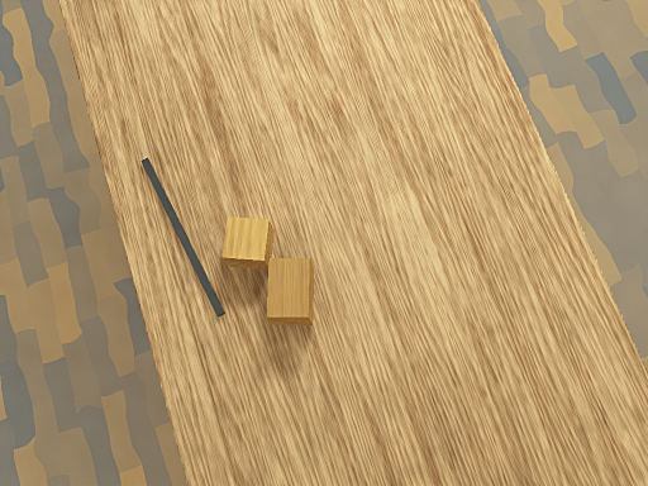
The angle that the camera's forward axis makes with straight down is 15 deg.
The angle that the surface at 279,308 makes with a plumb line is 90 deg.
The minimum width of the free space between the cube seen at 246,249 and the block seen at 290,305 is 0.007 meters.
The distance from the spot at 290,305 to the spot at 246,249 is 0.095 meters.
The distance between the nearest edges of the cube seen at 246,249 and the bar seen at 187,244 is 0.033 meters.
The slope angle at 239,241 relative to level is 0 deg.
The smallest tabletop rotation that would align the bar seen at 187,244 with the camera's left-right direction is 62 deg.
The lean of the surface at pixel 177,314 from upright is 90 deg.
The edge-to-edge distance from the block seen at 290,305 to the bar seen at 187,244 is 0.064 meters.
